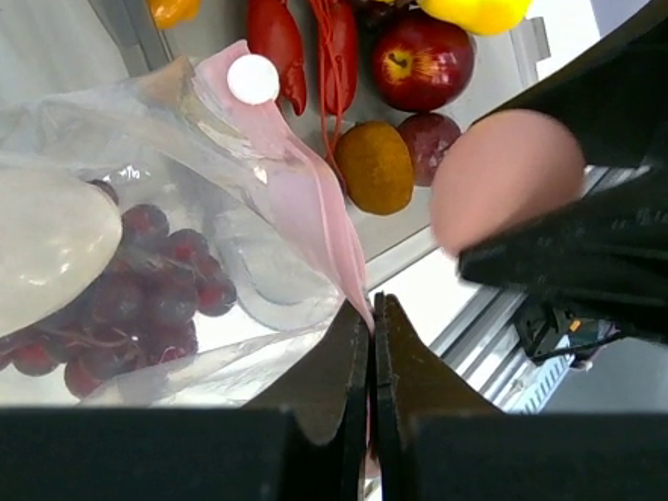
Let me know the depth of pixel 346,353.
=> Looks like 10.0 centimeters.
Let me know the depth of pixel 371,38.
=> Looks like 44.2 centimeters.
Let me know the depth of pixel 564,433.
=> Looks like 3.2 centimeters.
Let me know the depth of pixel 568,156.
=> Looks like 18.0 centimeters.
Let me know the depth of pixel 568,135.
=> Looks like 18.3 centimeters.
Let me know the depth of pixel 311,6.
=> Looks like 40.6 centimeters.
